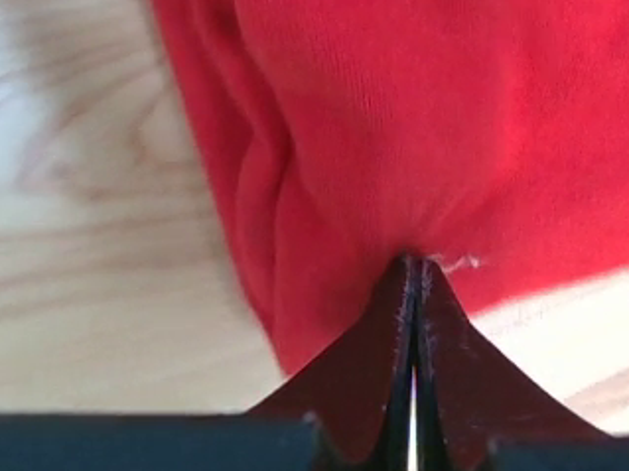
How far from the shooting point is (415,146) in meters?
0.122

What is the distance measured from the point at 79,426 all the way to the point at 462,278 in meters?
0.119

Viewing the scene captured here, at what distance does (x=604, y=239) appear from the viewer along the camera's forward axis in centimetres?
15.3

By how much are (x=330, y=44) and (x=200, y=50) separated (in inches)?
1.30

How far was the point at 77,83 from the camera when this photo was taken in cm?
14.2

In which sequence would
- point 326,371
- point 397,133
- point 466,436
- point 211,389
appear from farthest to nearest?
1. point 211,389
2. point 397,133
3. point 326,371
4. point 466,436

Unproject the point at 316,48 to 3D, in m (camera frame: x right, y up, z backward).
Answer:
(0.000, 0.028, -0.116)

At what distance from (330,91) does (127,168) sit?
5.0 centimetres

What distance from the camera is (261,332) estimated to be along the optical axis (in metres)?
0.170

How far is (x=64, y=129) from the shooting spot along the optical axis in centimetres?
14.4

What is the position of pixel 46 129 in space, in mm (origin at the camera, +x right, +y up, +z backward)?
(-47, 19, -144)

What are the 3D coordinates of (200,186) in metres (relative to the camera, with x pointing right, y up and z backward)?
(-0.022, 0.010, -0.155)

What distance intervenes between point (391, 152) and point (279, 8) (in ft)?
0.092

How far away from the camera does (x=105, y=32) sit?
140mm

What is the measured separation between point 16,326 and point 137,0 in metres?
0.066

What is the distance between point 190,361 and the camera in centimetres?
16.9

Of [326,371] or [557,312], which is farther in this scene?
[557,312]

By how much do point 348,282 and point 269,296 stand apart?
2.4 centimetres

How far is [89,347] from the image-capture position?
16.2 cm

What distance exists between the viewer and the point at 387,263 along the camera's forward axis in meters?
0.135

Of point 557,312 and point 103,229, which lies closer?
point 103,229

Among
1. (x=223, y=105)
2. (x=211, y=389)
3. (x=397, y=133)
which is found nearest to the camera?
(x=397, y=133)
